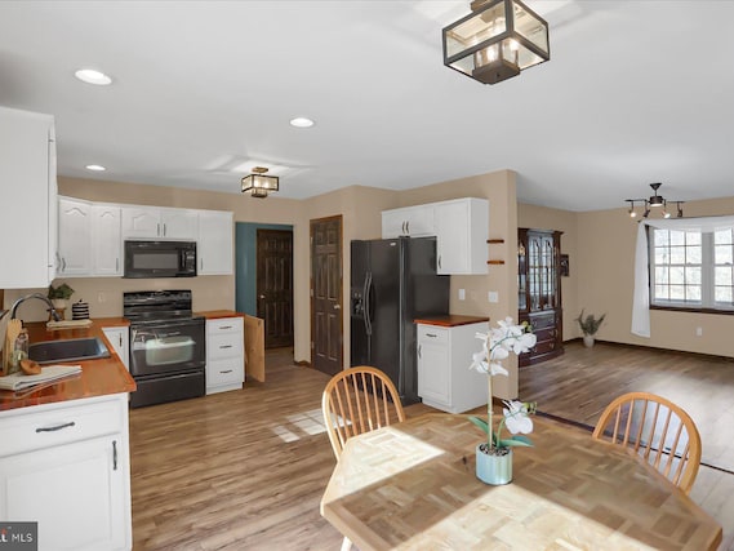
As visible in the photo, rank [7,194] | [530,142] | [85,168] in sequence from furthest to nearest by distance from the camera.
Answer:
[85,168] > [530,142] > [7,194]

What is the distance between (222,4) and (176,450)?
3106 millimetres

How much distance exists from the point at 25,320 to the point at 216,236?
6.82 ft

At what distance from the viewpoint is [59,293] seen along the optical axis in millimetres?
4127

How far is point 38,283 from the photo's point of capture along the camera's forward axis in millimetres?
1897

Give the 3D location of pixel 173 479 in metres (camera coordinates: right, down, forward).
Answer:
(-1.33, 1.40, 2.84)

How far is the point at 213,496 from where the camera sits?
2.64m

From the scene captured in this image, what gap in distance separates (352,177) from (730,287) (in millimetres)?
6119

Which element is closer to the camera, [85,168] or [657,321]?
[85,168]

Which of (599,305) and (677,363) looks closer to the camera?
(677,363)

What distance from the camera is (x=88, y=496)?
1892 millimetres

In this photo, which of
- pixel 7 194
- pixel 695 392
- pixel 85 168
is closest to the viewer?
pixel 7 194

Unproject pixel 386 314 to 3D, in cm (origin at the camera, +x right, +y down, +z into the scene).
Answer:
(21, 42, 457)

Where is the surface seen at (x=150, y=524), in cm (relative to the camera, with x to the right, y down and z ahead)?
(-123, 141, 235)

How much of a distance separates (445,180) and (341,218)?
1.40 meters

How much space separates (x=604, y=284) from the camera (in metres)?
7.71

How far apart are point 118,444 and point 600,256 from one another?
8.03 meters

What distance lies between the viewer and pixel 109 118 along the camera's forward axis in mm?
2825

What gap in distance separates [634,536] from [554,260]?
6447mm

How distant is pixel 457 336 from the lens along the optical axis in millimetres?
4190

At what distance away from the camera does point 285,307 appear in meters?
7.47

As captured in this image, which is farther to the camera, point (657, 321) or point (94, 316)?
point (657, 321)

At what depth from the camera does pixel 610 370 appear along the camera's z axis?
19.3 ft
